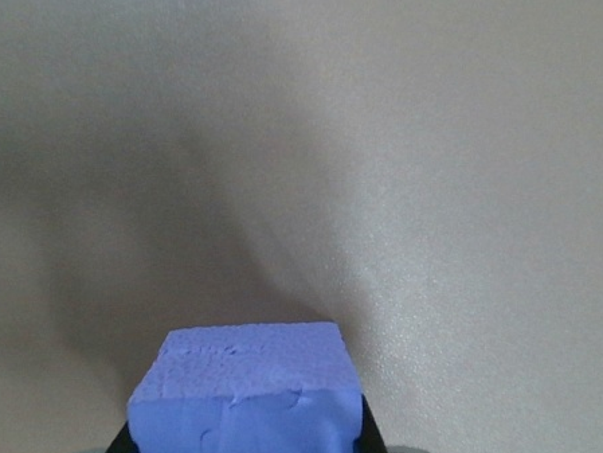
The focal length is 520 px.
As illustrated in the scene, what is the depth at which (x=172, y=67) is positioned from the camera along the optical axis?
6.97 inches

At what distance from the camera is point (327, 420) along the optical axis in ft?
0.402

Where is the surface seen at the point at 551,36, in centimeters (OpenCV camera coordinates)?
(8.8, -6.7, 18.4)

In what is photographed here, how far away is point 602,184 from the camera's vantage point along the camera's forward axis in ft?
0.617

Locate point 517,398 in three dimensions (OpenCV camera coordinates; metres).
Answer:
(0.079, 0.063, 0.190)

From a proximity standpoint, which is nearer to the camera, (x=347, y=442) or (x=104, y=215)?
(x=347, y=442)

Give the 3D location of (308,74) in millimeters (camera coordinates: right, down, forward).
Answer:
(2, -53, 180)

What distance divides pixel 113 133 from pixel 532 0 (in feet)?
0.503

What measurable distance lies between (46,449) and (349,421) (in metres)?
0.121

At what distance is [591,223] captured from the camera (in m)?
0.189

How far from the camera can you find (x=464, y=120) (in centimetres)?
18.4

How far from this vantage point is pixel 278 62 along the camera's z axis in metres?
0.179

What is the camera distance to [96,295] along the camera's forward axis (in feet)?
0.587

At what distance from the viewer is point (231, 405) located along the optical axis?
0.396 ft

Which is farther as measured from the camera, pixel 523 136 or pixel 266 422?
pixel 523 136

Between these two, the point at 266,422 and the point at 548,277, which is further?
the point at 548,277

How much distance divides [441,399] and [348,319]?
4.5cm

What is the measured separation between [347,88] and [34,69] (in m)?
0.107

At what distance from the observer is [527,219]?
0.187 meters

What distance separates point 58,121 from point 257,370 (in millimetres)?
110

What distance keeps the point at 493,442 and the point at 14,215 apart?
7.44 inches
